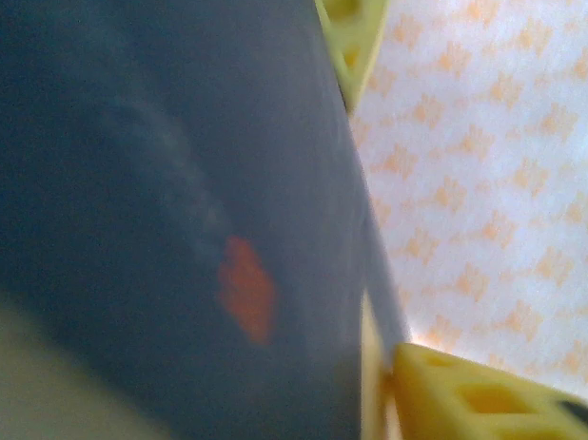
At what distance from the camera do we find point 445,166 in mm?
595

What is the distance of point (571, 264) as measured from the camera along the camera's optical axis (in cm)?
54.9

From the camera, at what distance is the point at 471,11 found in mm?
599

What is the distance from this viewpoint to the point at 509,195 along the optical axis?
0.572 meters

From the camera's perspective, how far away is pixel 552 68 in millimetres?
567

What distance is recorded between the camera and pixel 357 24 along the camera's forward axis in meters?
0.100

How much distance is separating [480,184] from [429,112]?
0.468ft

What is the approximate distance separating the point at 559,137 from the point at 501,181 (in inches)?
4.15

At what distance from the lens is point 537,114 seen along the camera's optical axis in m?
0.569

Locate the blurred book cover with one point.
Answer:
(179, 234)

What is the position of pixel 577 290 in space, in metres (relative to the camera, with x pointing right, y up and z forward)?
(0.421, -0.105, 0.546)

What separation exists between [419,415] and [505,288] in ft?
1.928

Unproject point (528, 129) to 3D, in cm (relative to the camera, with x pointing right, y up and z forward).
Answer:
(36.4, 14.0, 57.0)

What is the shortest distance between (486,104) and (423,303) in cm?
33.4

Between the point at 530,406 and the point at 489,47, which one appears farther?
the point at 489,47

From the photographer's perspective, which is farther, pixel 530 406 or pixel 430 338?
pixel 430 338

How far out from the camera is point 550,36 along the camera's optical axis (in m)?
0.571
